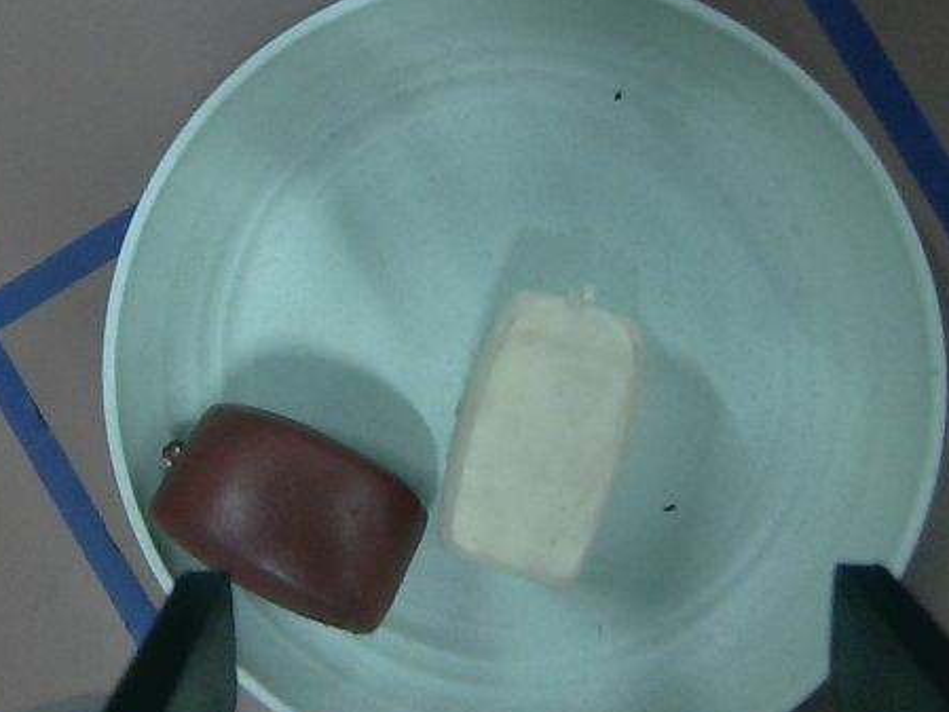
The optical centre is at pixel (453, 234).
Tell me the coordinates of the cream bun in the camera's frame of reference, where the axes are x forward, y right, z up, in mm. [212, 19, -44]
